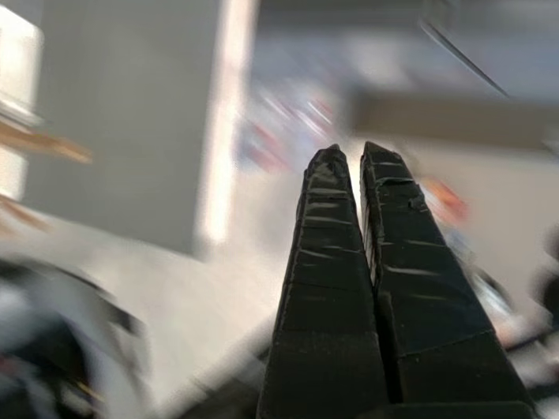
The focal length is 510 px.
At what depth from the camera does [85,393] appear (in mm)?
971

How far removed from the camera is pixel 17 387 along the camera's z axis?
0.867 m

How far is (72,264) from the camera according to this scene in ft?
3.673

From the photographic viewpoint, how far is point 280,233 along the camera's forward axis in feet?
5.596

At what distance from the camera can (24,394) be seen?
0.879m

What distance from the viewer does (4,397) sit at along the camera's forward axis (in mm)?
855
